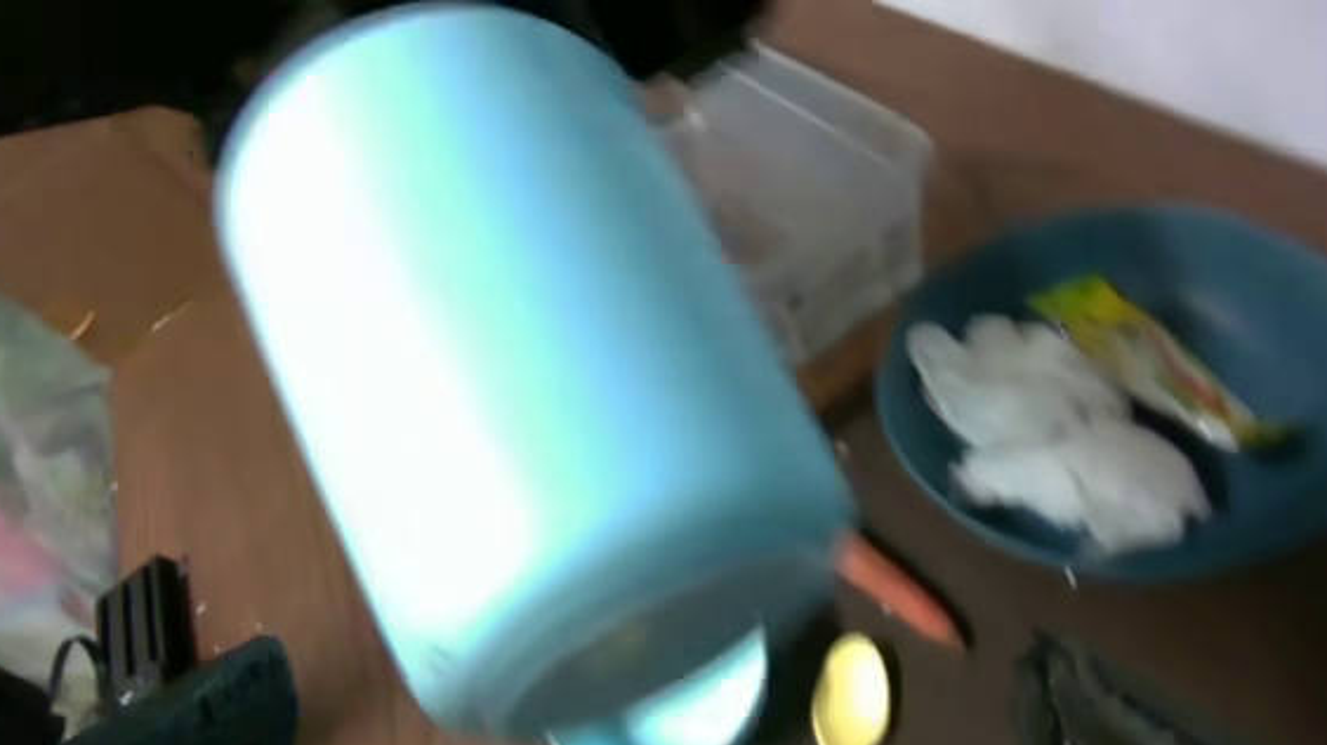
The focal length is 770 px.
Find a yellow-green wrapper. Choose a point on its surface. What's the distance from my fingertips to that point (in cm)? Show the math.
Where the fingertips would meet: at (636, 701), depth ≈ 9.5 cm
Yellow-green wrapper: at (1141, 354), depth ≈ 35.9 cm
Ahead = object depth - fingertip depth = 35.9 - 9.5 = 26.4 cm
Right of the fingertips ≈ 23.9 cm
Down from the fingertips ≈ -6.6 cm
Total distance = √(ahead² + right² + down²) = √(26.4² + 23.9² + (-6.6)²) = 36.2 cm
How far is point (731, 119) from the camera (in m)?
0.600
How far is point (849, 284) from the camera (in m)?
0.436
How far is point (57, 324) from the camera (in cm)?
81.0
